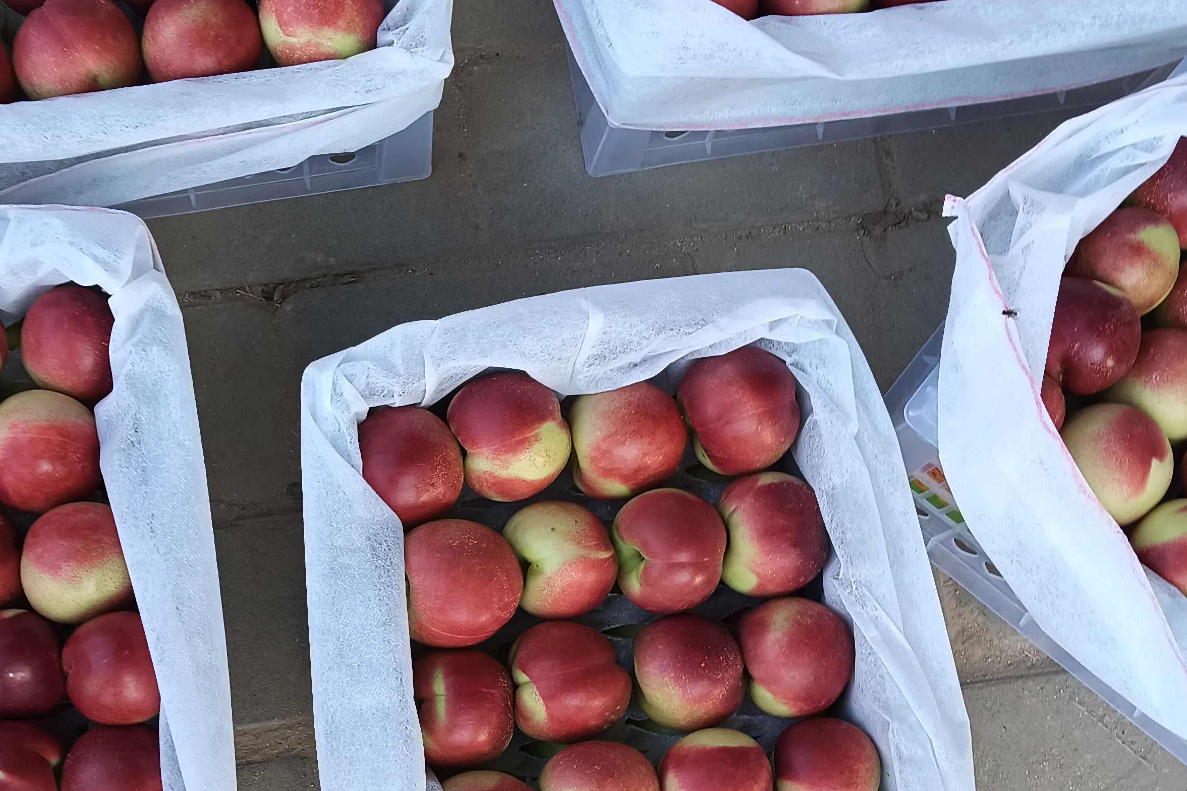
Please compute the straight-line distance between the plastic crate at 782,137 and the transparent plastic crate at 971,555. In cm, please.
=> 25.5 cm
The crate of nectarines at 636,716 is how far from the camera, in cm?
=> 79.8 cm
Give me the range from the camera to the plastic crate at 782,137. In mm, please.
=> 902 mm
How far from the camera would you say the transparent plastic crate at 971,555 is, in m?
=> 0.881 m
